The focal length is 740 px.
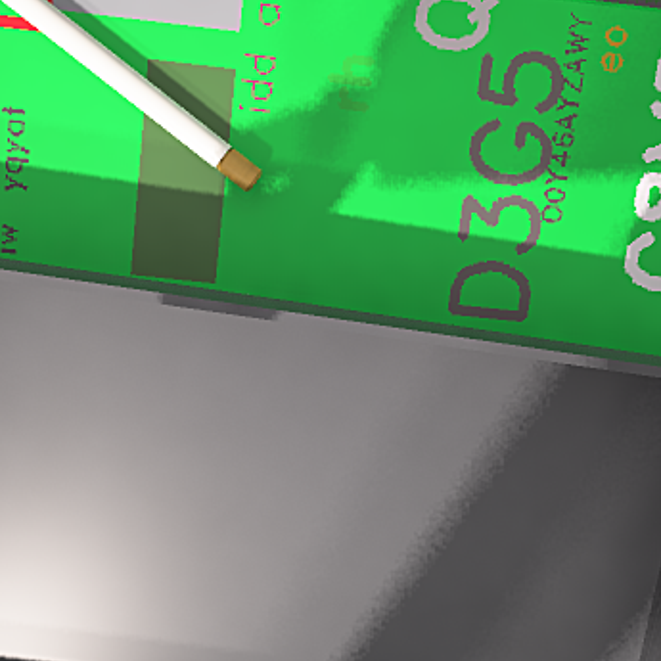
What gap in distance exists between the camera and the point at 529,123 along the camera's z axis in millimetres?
258

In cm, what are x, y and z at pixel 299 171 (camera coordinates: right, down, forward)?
(-1.1, -5.4, 25.2)

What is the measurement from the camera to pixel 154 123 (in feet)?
0.804

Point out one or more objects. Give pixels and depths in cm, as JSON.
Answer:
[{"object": "tray", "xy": [286, 537], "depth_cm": 26.6}]

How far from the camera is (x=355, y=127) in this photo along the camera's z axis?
0.252 m

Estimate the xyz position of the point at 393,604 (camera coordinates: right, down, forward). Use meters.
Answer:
(0.023, 0.100, 0.274)

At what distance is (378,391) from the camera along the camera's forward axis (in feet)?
0.860

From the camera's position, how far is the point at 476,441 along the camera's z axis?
26.8 centimetres

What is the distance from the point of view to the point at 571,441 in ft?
0.892

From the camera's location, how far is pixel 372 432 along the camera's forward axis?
264 millimetres

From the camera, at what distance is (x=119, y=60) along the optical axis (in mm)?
235
